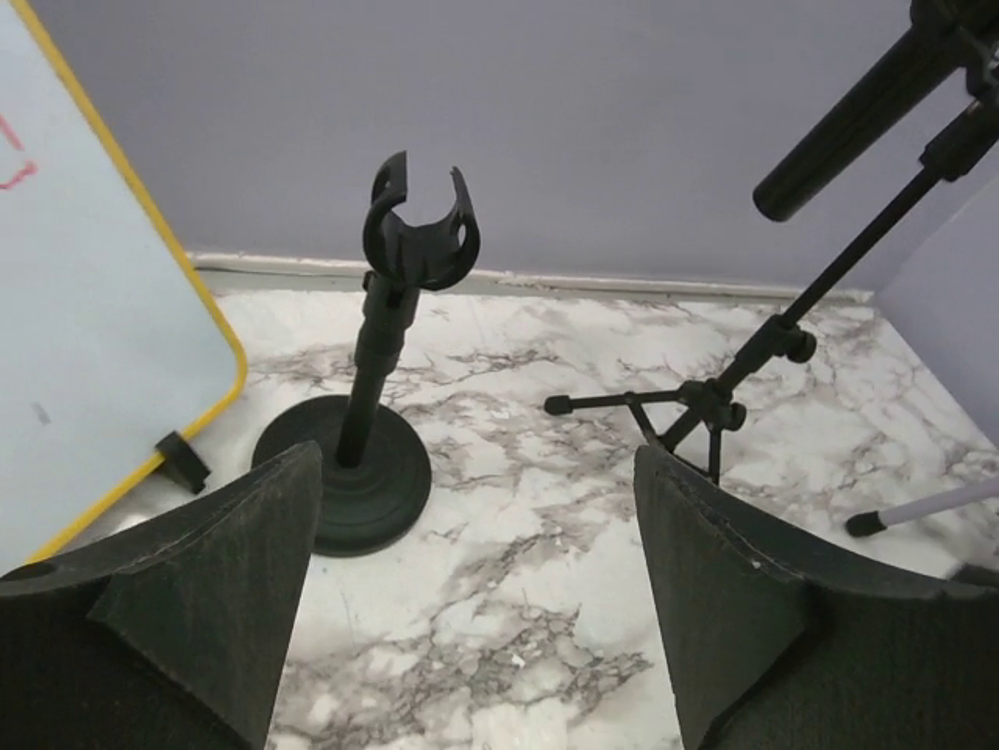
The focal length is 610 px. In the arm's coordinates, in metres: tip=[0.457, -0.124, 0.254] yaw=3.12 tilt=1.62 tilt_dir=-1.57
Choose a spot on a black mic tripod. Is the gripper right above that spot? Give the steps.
Black mic tripod: at (962, 46)
Where the gripper would land: (338, 713)
Gap right in the picture ≈ 0.212 m
Gap up in the picture ≈ 0.237 m
Picture right, in the arm's axes = (cos(yaw), sin(yaw)) = (cos(3.12), sin(3.12)) = (-1.000, 0.022)
Picture up, in the arm's axes = (-sin(yaw), cos(yaw)) = (-0.022, -1.000)
Move = gap right × picture right + gap up × picture up = 0.212 × (-1.000, 0.022) + 0.237 × (-0.022, -1.000) = (-0.217, -0.232) m
Target = tip + move = (0.457, -0.124) + (-0.217, -0.232) = (0.240, -0.356) m
Length of the move = √((-0.217)² + (-0.232)²) = 0.318 m
Lined up (within 0.02 m)? 0.318 ≥ 0.02, so no
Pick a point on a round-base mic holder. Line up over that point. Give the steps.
Round-base mic holder: at (376, 461)
Where the gripper would land: (338, 713)
Gap right in the picture ≈ -0.005 m (measured in the arm's xy plane; from this camera angle, the point appears right of the landing spot)
Gap up in the picture ≈ 0.140 m
Picture right, in the arm's axes = (cos(yaw), sin(yaw)) = (cos(3.12), sin(3.12)) = (-1.000, 0.022)
Picture up, in the arm's axes = (-sin(yaw), cos(yaw)) = (-0.022, -1.000)
Move = gap right × picture right + gap up × picture up = -0.005 × (-1.000, 0.022) + 0.140 × (-0.022, -1.000) = (0.002, -0.140) m
Target = tip + move = (0.457, -0.124) + (0.002, -0.140) = (0.459, -0.264) m
Length of the move = √(0.002² + (-0.140)²) = 0.140 m
Lined up before the move (within 0.02 m)? 0.140 ≥ 0.02, so no
